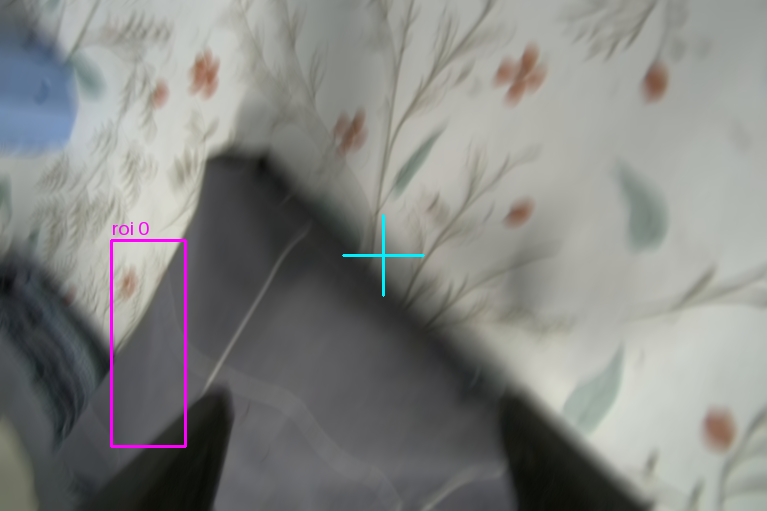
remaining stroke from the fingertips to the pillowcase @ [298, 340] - 3.5 centimetres
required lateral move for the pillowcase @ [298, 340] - left
